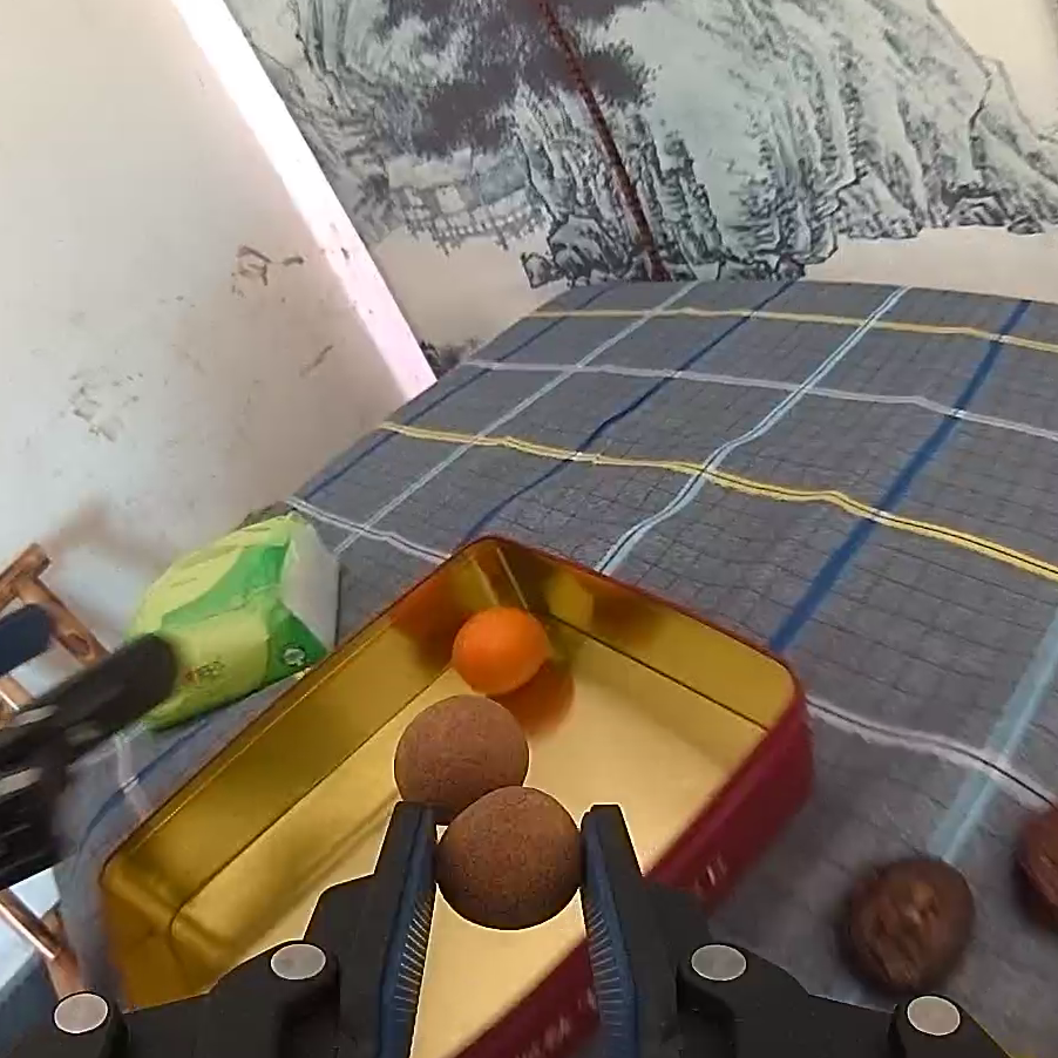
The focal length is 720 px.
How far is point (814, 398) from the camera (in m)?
0.396
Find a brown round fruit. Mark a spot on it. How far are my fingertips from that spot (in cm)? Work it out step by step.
Where the fingertips would meet: at (508, 835), depth ≈ 12.9 cm
Brown round fruit: at (509, 859), depth ≈ 10.7 cm
Forward = object depth - fingertip depth = 10.7 - 12.9 = -2.2 cm
Right of the fingertips ≈ 0.0 cm
Down from the fingertips ≈ -0.3 cm
Total distance = √(forward² + right² + down²) = √((-2.2)² + 0.0² + (-0.3)²) = 2.2 cm
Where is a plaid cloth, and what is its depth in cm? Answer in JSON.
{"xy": [1043, 553], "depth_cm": 24.7}
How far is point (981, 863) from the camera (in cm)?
18.0
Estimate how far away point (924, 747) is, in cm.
21.7
